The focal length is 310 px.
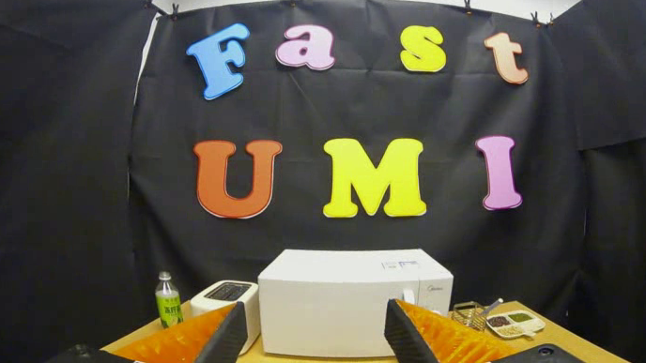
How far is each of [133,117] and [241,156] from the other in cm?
48.9

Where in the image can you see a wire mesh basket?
(470, 313)

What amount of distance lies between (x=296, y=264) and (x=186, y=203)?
1.663 ft

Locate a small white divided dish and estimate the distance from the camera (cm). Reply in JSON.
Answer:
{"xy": [514, 322], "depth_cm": 60.1}

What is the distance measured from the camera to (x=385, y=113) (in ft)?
3.168

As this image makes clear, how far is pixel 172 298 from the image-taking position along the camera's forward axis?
0.591 meters

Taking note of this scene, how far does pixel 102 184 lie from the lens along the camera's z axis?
0.822 meters

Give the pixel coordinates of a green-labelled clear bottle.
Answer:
(167, 300)

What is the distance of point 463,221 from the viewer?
2.978ft

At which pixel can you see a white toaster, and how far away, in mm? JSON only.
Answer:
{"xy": [227, 294], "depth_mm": 600}

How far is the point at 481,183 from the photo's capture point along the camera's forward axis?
916mm

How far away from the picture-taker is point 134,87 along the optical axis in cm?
93.0

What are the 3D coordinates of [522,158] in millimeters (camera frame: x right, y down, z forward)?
(730, -88, 921)

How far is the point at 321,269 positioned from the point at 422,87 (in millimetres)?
765

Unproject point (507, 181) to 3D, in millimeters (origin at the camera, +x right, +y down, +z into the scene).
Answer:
(646, 4, 910)

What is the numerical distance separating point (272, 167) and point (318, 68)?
42.6 centimetres

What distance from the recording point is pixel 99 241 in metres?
0.789

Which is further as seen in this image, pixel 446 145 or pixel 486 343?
pixel 446 145

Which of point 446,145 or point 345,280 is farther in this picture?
point 446,145

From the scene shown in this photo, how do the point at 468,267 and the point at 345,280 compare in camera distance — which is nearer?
the point at 345,280

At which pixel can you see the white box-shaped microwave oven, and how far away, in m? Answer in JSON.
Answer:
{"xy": [354, 302], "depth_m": 0.538}

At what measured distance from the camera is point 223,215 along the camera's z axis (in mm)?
944
